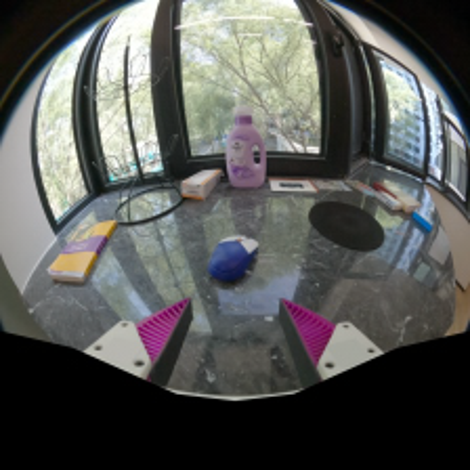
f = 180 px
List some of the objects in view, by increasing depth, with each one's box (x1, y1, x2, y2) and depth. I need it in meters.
1. blue computer mouse: [208, 235, 258, 281], 0.284 m
2. black round mat: [308, 201, 384, 252], 0.393 m
3. white and orange box: [180, 170, 222, 199], 0.520 m
4. purple detergent bottle: [227, 105, 266, 187], 0.557 m
5. white card: [269, 178, 317, 193], 0.594 m

